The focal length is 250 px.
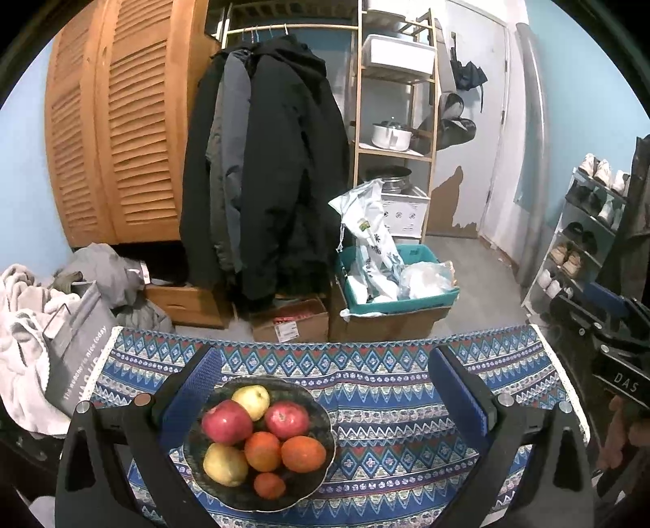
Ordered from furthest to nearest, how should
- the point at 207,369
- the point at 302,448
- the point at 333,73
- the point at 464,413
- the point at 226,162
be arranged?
the point at 333,73 > the point at 226,162 > the point at 302,448 > the point at 207,369 > the point at 464,413

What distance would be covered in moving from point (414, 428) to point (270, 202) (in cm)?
56.8

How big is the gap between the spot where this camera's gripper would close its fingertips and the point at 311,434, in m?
0.290

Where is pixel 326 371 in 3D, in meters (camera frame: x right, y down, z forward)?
(0.005, 0.186, 0.452)

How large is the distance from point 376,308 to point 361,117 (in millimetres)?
820

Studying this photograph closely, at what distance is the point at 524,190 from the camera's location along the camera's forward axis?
1303 millimetres

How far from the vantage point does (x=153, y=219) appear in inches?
26.45

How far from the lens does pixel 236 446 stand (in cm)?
29.2

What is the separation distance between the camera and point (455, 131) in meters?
0.725

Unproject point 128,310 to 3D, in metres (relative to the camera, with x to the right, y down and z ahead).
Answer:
(-0.715, 0.135, 0.700)

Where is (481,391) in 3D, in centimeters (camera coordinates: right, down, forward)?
(5.6, 4.2, 6.8)

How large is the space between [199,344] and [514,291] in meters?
1.722

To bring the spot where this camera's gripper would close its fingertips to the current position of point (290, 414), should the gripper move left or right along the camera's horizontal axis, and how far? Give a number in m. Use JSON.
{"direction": "left", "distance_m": 0.049}

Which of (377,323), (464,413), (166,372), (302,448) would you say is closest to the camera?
(464,413)

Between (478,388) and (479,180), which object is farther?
(479,180)

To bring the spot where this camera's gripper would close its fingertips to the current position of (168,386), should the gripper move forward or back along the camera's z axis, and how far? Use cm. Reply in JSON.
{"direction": "back", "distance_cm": 6.0}

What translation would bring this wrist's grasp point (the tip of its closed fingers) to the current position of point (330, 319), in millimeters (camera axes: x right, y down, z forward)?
(24, 127, 759)

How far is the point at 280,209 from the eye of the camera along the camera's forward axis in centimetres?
59.0

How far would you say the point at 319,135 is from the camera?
59.8cm

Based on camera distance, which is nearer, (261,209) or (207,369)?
(207,369)

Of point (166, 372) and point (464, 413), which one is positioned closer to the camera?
point (464, 413)

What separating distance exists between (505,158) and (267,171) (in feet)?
6.033

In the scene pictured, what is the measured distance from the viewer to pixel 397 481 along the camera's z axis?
10.76 inches

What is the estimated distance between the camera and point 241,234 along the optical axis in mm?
613

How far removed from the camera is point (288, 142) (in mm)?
546

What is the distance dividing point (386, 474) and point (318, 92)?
3.343 ft

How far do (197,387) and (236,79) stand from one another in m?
0.693
